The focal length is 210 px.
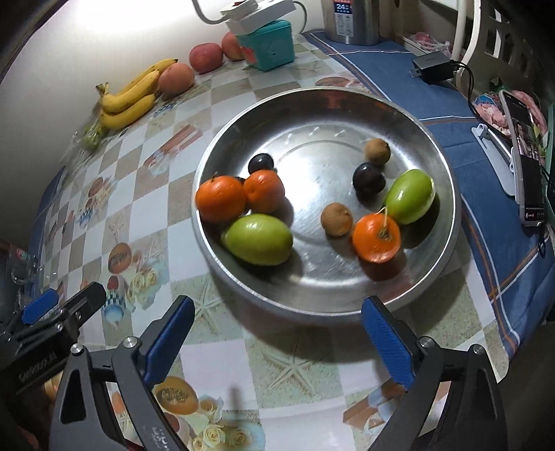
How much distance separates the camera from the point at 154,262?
7.86 inches

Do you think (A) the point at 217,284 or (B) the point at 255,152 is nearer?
(A) the point at 217,284

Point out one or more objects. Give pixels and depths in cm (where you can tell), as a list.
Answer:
- steel bowl (433,146): 14.3 cm
- phone (527,167)

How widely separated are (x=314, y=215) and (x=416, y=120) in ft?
0.483

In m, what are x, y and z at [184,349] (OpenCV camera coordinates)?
(-0.083, 0.101, 0.161)

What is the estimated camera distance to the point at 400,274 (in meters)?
0.142

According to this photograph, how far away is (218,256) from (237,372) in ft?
0.317

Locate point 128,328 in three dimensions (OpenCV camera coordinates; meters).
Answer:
(-0.167, 0.101, 0.181)

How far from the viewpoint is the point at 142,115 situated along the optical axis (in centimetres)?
32.5

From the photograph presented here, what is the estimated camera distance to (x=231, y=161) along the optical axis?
20.3 centimetres

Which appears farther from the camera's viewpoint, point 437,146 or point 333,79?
point 333,79

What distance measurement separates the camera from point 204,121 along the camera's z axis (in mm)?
255

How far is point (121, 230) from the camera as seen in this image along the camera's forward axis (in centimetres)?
22.8

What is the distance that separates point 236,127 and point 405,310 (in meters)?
0.231

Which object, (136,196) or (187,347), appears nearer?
(187,347)

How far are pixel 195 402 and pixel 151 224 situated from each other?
195 mm

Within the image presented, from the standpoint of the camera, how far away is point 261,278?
160 mm

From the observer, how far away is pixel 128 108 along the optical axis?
30.2 cm
